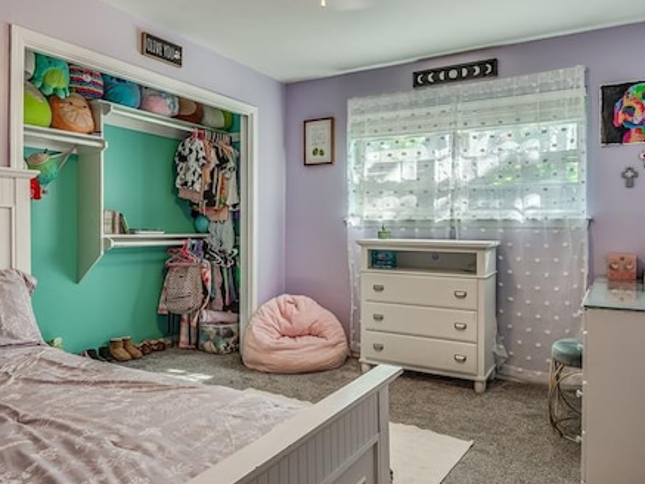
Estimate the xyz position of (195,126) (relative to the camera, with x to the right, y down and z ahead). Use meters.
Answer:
(-1.10, -1.02, 4.38)

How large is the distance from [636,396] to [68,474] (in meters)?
1.93

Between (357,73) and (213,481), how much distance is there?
3809 mm

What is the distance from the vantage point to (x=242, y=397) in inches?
58.0

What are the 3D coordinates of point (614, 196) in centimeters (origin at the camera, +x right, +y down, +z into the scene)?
(191, -29, 310)

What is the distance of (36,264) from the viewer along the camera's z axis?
3.65 m

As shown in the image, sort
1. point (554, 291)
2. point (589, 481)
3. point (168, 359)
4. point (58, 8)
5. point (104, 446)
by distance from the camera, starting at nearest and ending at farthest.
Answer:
point (104, 446) < point (589, 481) < point (58, 8) < point (554, 291) < point (168, 359)

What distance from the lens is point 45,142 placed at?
3.62 metres

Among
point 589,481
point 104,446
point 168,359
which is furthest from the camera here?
point 168,359

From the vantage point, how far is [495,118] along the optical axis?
11.5 feet

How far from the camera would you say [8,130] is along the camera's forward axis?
2.54 metres

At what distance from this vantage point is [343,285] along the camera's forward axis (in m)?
4.24

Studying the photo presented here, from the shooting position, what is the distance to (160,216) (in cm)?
453

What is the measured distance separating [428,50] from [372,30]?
0.59 metres

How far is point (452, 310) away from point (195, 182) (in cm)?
251

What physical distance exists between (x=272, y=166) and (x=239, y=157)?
322 mm

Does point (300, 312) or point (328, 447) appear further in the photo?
point (300, 312)

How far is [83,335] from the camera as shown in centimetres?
397

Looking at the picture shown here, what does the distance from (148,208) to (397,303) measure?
238 cm

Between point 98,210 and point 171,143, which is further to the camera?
point 171,143

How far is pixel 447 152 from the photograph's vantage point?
3.70 m

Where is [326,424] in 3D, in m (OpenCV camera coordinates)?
(0.01, 0.42, 1.15)

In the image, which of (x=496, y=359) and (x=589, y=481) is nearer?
(x=589, y=481)
